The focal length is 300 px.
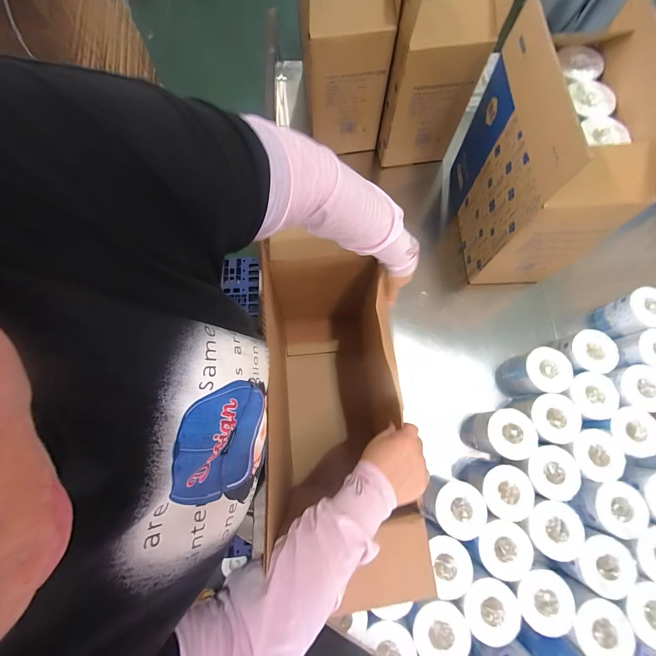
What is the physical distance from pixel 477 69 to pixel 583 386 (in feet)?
2.478

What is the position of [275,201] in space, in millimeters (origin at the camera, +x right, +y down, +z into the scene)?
(-46, -112, 266)

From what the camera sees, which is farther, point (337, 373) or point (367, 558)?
point (337, 373)

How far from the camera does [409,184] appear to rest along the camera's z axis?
1.045 m

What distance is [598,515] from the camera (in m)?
0.600

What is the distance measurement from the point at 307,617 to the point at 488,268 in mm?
776

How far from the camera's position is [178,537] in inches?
8.18

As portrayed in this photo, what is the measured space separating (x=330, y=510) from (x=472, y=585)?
16.92 inches

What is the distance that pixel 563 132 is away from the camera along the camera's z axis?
1.690ft

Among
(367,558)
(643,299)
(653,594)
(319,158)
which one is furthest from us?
(643,299)

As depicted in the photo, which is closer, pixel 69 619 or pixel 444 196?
pixel 69 619

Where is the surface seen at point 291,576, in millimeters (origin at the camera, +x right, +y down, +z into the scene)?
(-36, 246, 299)

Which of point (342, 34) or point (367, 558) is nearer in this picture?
point (367, 558)

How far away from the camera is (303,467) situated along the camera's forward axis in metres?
0.689

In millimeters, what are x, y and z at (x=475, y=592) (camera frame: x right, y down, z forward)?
(270, 486, 555)

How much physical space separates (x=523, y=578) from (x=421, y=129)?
1.063 meters

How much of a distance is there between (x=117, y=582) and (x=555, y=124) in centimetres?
80.4

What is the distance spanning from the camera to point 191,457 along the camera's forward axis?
20.1 cm

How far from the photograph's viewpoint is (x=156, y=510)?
196 mm

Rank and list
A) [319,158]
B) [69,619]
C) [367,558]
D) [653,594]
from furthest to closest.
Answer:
[653,594]
[367,558]
[319,158]
[69,619]

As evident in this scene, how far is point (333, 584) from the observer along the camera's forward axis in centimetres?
30.9

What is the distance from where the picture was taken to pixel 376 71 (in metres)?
0.744

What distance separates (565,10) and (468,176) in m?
0.984
